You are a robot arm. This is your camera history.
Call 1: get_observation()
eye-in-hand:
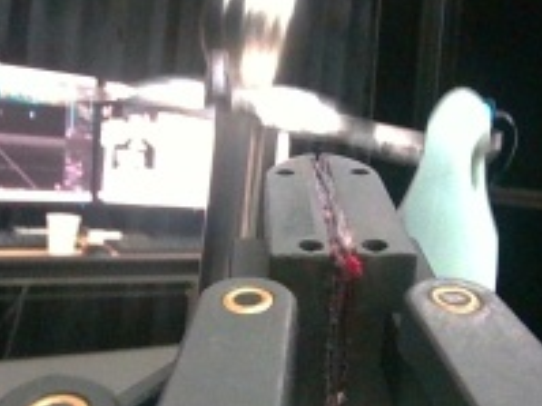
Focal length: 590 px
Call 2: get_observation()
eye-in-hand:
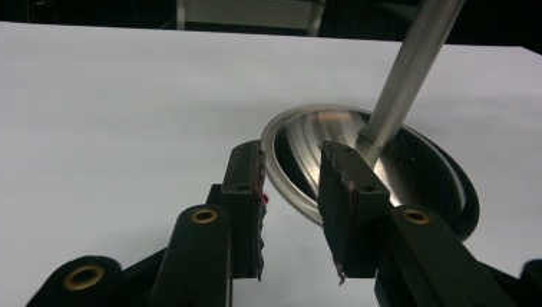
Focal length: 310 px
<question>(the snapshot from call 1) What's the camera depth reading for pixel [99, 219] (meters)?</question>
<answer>around 1.62 meters</answer>
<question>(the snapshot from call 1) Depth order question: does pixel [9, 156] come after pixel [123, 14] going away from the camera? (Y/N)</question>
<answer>N</answer>
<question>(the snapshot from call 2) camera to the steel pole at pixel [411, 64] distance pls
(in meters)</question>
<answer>around 0.17 meters</answer>
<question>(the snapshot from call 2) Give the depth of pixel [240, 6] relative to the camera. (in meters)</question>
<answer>around 1.54 meters</answer>
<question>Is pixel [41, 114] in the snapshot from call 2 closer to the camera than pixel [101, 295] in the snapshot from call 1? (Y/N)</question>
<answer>Y</answer>
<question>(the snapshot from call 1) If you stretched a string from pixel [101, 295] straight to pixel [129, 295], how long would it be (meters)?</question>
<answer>around 0.09 meters</answer>
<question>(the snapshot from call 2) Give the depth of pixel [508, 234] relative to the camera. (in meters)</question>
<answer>around 0.18 meters</answer>
